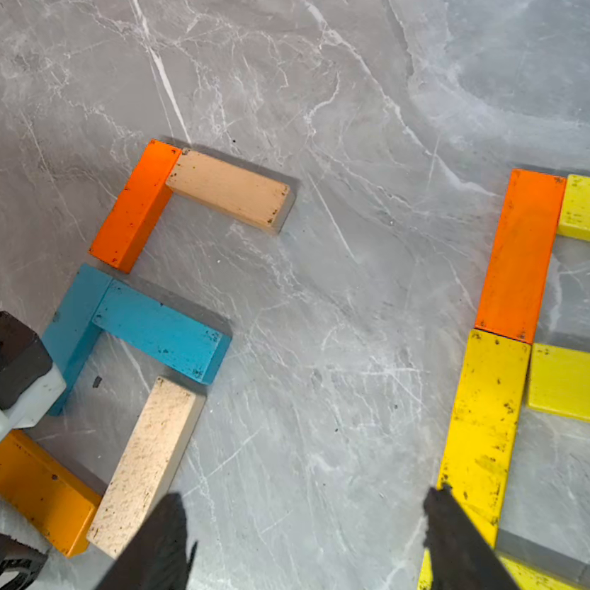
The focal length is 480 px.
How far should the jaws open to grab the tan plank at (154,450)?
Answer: Around 0.032m, I'd say.
